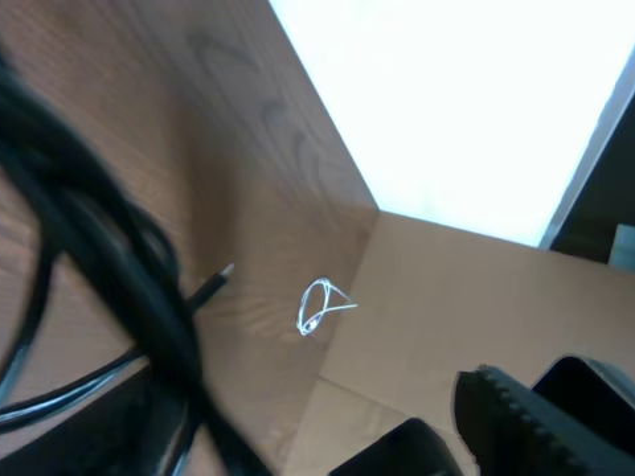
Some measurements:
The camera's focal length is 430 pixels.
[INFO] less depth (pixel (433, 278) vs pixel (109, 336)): pixel (109, 336)
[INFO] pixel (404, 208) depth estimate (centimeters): 97
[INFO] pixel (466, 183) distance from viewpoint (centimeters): 72
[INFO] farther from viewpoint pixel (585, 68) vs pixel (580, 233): pixel (580, 233)
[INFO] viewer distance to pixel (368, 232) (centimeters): 101
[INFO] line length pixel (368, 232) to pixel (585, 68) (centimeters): 64
